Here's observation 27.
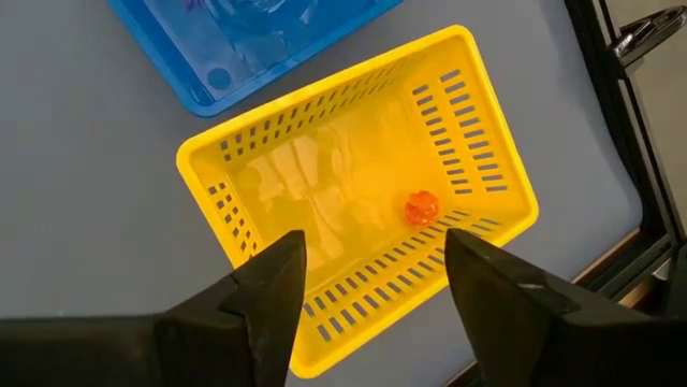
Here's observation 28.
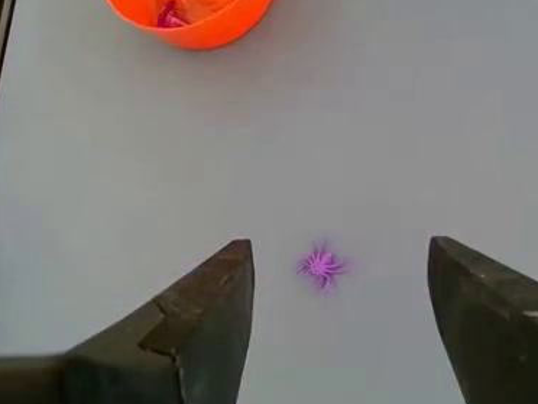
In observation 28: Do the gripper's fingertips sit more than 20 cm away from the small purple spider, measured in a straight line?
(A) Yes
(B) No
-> (B) No
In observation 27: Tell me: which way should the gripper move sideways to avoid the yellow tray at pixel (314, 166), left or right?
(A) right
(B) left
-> (A) right
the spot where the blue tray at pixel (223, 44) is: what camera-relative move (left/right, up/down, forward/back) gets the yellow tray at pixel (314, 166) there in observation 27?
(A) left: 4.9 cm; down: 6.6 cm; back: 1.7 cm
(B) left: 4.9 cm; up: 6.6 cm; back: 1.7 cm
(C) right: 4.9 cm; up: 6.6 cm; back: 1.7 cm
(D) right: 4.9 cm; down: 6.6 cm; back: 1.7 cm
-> (B) left: 4.9 cm; up: 6.6 cm; back: 1.7 cm
